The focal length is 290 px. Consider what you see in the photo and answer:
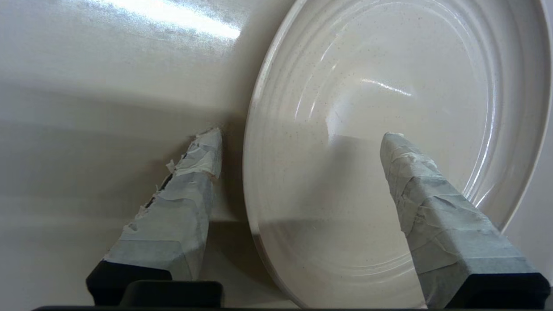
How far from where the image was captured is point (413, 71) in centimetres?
16.5

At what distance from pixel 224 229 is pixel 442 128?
151 millimetres

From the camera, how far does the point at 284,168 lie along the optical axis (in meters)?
0.14

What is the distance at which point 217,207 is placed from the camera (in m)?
0.13

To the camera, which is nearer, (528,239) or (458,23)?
(458,23)

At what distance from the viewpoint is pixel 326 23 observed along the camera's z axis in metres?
0.13

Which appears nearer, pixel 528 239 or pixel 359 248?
pixel 359 248

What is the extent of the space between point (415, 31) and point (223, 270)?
16.2cm

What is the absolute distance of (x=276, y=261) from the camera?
0.14m

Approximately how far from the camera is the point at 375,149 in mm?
164

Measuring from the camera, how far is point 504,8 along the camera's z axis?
0.17 meters

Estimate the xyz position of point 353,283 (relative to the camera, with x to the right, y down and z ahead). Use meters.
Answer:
(0.046, 0.075, 0.170)

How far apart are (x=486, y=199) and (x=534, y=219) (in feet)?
0.38

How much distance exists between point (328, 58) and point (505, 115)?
0.503 feet

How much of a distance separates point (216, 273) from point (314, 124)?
0.09 meters

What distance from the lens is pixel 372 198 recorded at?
169mm

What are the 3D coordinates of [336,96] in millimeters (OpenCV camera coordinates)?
(30, -30, 146)

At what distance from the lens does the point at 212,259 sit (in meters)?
0.14

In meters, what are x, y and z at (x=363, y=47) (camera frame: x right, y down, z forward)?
(0.044, -0.055, 0.146)

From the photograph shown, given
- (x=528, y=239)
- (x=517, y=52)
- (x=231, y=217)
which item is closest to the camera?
(x=231, y=217)

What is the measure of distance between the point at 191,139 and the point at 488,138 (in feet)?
0.67

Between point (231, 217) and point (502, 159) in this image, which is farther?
point (502, 159)

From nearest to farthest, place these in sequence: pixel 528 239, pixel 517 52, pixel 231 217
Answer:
pixel 231 217 → pixel 517 52 → pixel 528 239
